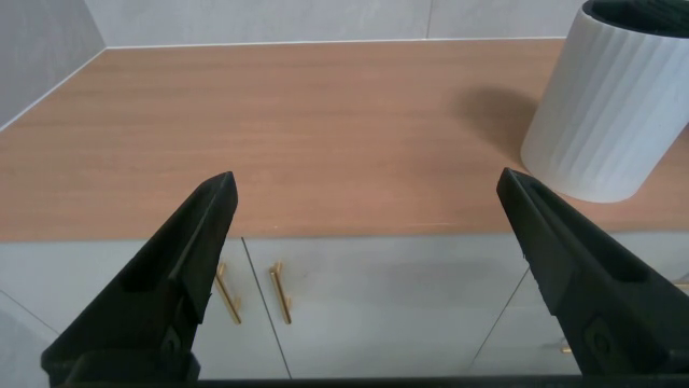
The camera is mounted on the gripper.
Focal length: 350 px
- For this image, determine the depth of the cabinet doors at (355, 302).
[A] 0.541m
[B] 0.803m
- A
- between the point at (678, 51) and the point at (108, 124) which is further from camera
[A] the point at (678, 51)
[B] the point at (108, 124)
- B
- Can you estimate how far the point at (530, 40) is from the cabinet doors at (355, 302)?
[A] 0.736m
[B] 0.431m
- A
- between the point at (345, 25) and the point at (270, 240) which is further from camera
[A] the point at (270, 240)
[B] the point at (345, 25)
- B
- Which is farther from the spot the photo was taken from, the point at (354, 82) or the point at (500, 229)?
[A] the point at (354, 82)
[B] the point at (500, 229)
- A
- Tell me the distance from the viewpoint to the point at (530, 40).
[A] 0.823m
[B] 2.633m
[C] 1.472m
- A
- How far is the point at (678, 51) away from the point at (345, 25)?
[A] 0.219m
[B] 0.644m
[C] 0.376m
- B
